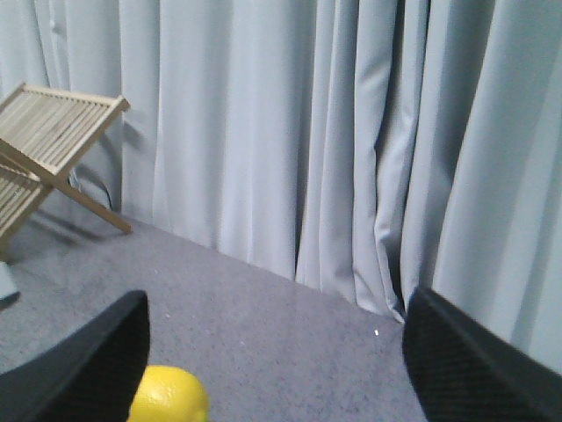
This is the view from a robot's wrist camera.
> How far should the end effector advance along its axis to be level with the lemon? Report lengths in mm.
about 190 mm
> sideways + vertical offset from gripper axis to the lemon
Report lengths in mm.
left by 94 mm, down by 210 mm
